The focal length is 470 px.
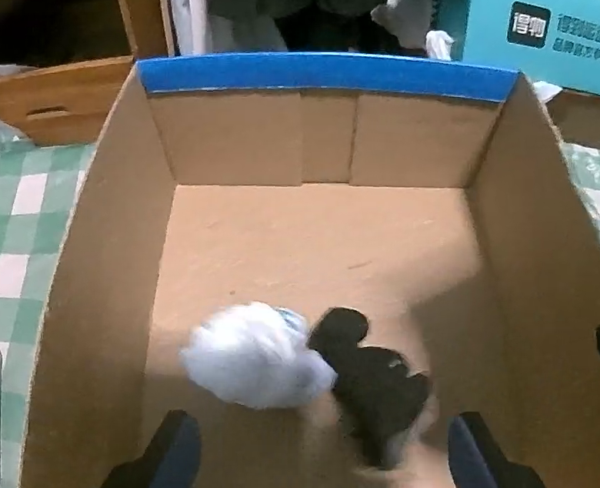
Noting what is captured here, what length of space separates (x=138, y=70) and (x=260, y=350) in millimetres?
178

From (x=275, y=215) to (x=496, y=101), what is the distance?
0.164 meters

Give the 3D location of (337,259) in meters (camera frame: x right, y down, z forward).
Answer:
(0.024, 0.010, 0.304)

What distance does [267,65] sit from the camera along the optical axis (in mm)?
252

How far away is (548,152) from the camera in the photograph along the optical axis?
0.217 metres

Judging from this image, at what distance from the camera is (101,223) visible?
21.8 cm

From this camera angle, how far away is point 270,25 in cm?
74.4

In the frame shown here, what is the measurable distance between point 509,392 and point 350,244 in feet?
0.457

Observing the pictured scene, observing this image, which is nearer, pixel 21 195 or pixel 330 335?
pixel 330 335

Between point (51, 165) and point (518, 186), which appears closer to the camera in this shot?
point (518, 186)

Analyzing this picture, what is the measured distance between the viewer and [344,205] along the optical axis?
0.327 metres

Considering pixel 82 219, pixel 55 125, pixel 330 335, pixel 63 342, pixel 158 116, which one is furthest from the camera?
pixel 55 125

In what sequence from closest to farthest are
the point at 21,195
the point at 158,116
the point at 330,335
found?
the point at 330,335 < the point at 158,116 < the point at 21,195

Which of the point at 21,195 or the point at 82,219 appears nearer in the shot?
the point at 82,219

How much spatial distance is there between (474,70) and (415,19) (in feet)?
1.278

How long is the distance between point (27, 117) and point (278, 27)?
0.489m

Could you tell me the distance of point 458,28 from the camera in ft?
1.597

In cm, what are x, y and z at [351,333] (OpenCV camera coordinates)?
(2.8, 4.8, 25.0)

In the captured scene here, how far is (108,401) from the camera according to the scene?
0.693ft

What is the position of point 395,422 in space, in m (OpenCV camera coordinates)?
(0.046, 0.086, 0.215)

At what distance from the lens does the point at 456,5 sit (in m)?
0.486

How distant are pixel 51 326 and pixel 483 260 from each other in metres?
0.259

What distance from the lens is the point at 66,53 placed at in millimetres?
742
